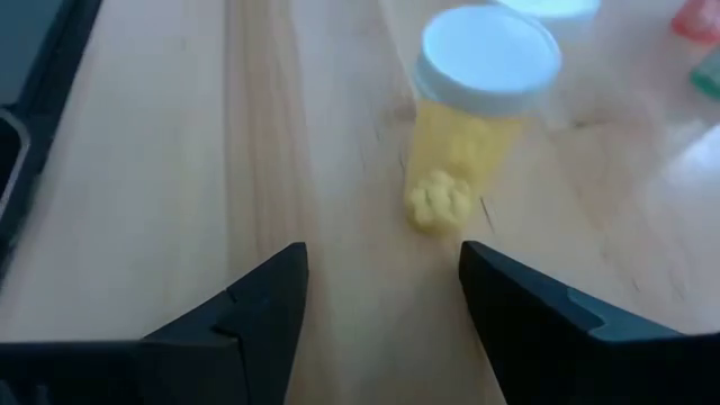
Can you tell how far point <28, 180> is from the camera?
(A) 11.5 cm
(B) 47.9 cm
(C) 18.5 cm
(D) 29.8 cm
A
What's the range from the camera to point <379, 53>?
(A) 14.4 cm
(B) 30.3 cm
A
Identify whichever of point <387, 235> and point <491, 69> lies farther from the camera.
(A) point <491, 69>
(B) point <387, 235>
B
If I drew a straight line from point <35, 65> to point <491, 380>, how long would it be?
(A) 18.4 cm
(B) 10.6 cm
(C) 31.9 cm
A
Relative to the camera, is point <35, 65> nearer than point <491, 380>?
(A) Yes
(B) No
B
